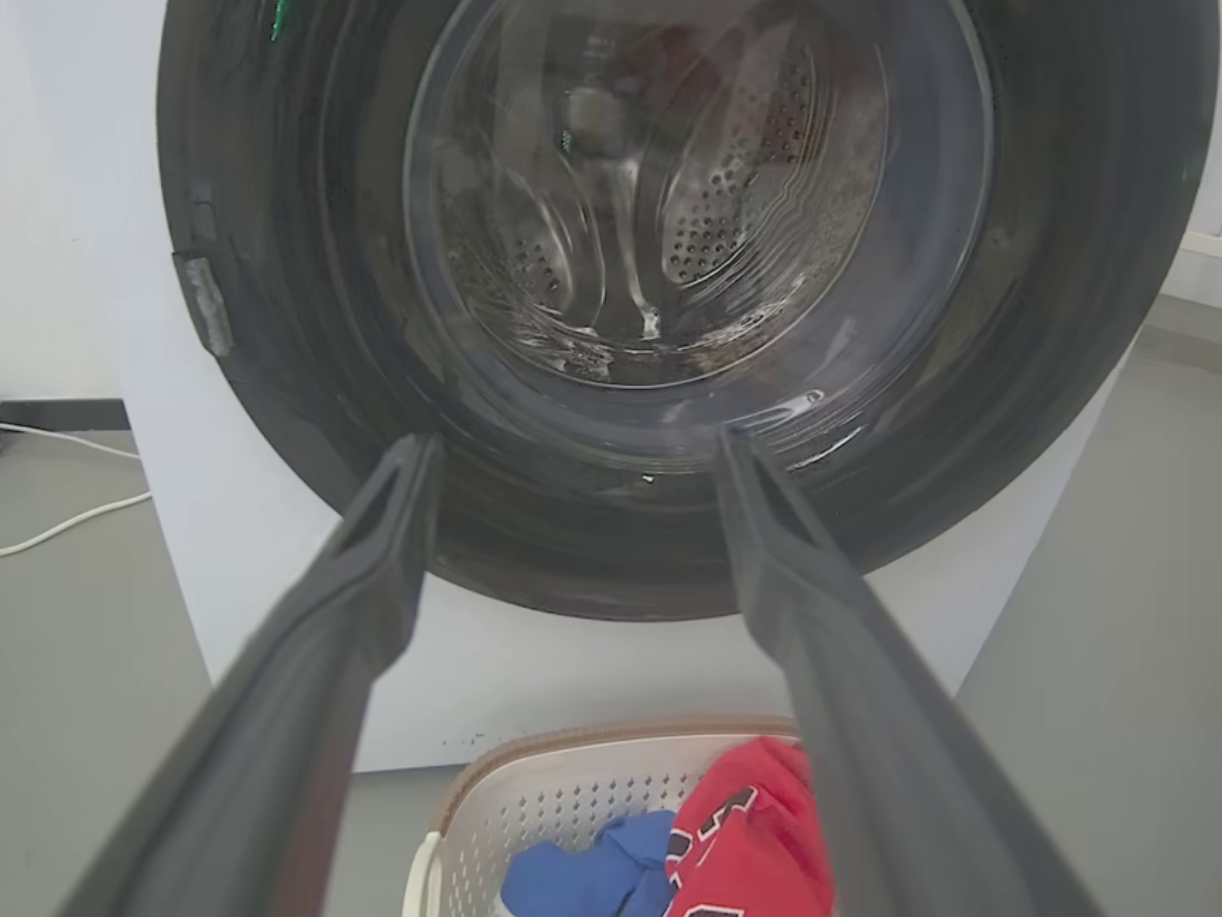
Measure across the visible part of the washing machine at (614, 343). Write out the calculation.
True size ≈ 54.0 cm
Edges: (110, 343), (1128, 343)
Apparent size = 1128 − 110 = 1018 px
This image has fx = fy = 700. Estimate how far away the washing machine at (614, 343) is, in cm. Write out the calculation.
Distance from the camera = focal length × true size / apparent size = 700 × 54.0 / 1018 = 37.1 cm
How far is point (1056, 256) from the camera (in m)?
0.36
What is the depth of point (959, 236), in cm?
38.5
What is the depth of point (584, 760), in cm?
47.1
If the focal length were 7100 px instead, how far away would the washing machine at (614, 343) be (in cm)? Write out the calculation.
Distance from the camera = focal length × true size / apparent size = 7100 × 54.0 / 1018 = 376.6 cm
